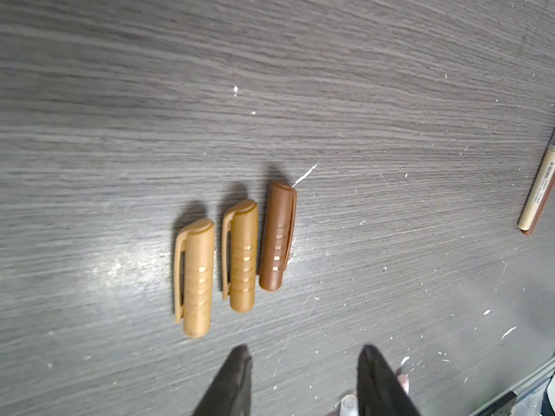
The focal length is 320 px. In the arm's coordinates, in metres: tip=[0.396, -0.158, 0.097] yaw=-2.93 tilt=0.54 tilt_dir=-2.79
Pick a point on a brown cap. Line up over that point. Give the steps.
Brown cap: pixel (241, 217)
Going straight down, the gripper lands at: (218, 243)
Offset right in the image ≈ 0.011 m
Offset up in the image ≈ 0.012 m
Image right, in the arm's axes = (cos(yaw), sin(yaw)) = (cos(-2.93), sin(-2.93)) = (-0.978, -0.210)
Image up, in the arm's axes = (-sin(yaw), cos(yaw)) = (0.210, -0.978)
Move = offset right · image right + offset up · image up = 0.011 · (-0.978, -0.210) + 0.012 · (0.210, -0.978) = (-0.008, -0.014) m
Target = tip + move = (0.396, -0.158) + (-0.008, -0.014) = (0.388, -0.172) m
Length of the move = √((-0.008)² + (-0.014)²) = 0.016 m
Lined up already (within 0.02 m)? 0.016 < 0.02, so yes
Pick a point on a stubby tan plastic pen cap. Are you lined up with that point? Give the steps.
Stubby tan plastic pen cap: pixel (193, 255)
Going straight down, the gripper lands at: (218, 243)
Offset right in the image ≈ -0.013 m
Offset up in the image ≈ 0.001 m
Image right, in the arm's axes = (cos(yaw), sin(yaw)) = (cos(-2.93), sin(-2.93)) = (-0.978, -0.210)
Image up, in the arm's axes = (-sin(yaw), cos(yaw)) = (0.210, -0.978)
Move = offset right · image right + offset up · image up = -0.013 · (-0.978, -0.210) + 0.001 · (0.210, -0.978) = (0.013, 0.002) m
Target = tip + move = (0.396, -0.158) + (0.013, 0.002) = (0.409, -0.156) m
Length of the move = √(0.013² + 0.002²) = 0.013 m
Lined up (within 0.02 m)? 0.013 < 0.02, so yes
